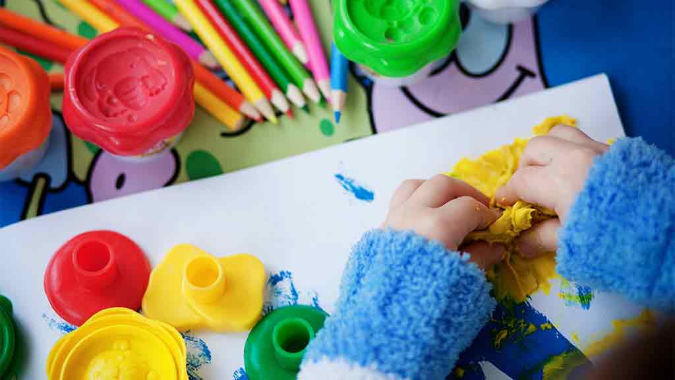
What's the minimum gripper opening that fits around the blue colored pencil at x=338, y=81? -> 0.3 inches
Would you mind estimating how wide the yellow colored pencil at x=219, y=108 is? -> 0.3 inches
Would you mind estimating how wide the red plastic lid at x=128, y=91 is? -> 2.1 inches
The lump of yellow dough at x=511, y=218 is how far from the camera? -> 16.6 inches
